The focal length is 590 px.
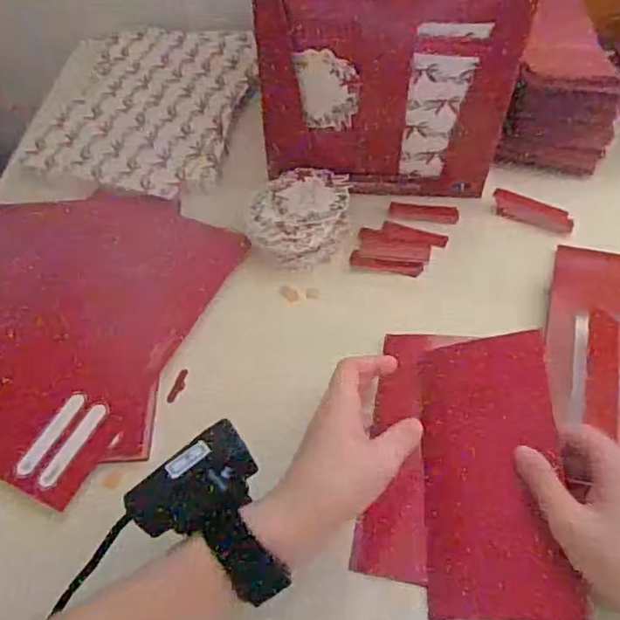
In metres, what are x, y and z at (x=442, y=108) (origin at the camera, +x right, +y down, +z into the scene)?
(0.109, -0.166, 0.488)

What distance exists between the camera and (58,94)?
648 mm

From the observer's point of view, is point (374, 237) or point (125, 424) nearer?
point (125, 424)

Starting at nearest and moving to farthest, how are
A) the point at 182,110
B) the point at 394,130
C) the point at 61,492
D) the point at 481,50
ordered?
the point at 61,492 → the point at 481,50 → the point at 394,130 → the point at 182,110

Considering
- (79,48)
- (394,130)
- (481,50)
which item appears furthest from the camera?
(79,48)

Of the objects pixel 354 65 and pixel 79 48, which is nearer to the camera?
pixel 354 65

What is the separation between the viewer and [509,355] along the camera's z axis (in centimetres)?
39.4

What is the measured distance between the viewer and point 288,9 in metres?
0.431

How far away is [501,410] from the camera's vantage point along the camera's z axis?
1.249 feet

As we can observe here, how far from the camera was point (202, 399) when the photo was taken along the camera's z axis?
0.444 metres

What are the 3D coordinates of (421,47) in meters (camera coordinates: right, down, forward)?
(0.084, -0.197, 0.446)

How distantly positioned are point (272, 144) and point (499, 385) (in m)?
0.285

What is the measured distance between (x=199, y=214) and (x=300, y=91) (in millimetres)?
152

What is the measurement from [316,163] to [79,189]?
22.3cm

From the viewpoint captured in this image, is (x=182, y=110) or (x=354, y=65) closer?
(x=354, y=65)

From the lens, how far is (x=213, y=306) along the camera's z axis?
1.577ft

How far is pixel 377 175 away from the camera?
0.527m

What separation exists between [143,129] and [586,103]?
0.428m

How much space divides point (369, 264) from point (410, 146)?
109mm

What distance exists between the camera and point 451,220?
21.01 inches

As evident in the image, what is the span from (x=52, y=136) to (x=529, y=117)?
46.7cm

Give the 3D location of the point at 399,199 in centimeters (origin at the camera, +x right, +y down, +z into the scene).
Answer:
(8.2, -10.1, 54.2)

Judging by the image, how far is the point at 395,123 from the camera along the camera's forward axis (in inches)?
19.53
